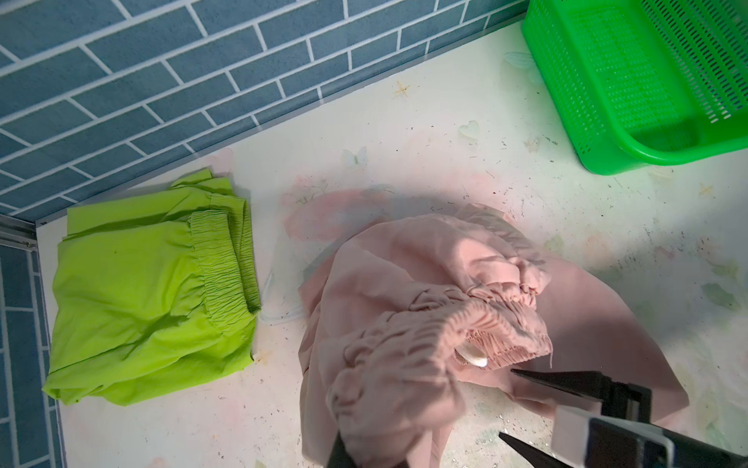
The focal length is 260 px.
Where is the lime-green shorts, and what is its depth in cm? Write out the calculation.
Location: (153, 291)
Edge pixels: (135, 197), (157, 396)
Size in pixels = √((157 - 135)² + (396 - 197)²) = 200 px
Actual size ≈ 27.6 cm
Depth = focal length · actual size / size in pixels = 260 · 27.6 / 200 = 35.9 cm
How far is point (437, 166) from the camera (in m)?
0.430
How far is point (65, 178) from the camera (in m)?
0.392
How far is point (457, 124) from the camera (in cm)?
44.7
